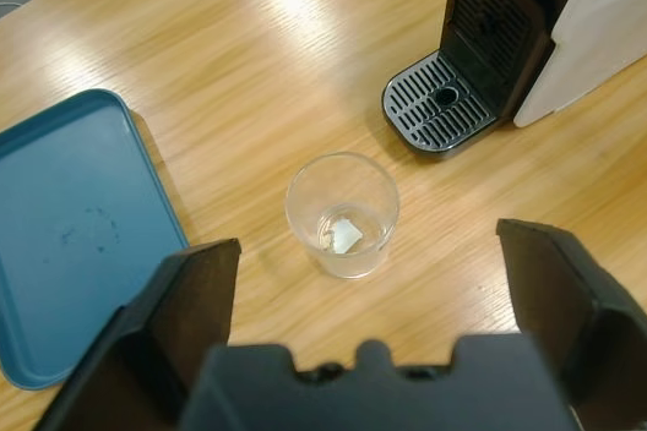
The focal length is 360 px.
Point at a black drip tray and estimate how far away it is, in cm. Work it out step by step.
Position in the image: (431, 105)
Edges: (404, 71), (463, 144)
Size in pixels = √((463 - 404)² + (144 - 71)²) = 94 px
True size ≈ 8.2 cm
Depth = focal length × true size / size in pixels = 360 × 8.2 / 94 = 31.4 cm
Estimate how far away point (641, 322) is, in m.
0.07
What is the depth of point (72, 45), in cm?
35.6
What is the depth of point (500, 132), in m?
0.32
